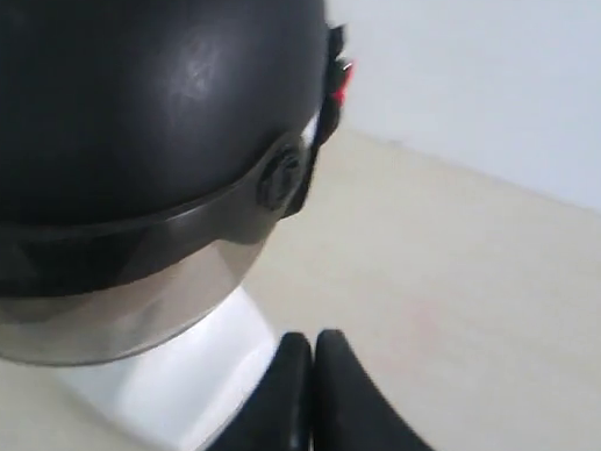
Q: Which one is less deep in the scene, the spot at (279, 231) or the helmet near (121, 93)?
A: The helmet near (121, 93)
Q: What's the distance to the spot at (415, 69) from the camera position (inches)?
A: 28.0 inches
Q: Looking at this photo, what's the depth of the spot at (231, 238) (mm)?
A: 285 millimetres
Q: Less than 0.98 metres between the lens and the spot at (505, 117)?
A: Yes
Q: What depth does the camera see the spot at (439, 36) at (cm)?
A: 66.8 centimetres
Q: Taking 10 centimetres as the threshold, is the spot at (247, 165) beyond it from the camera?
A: Yes
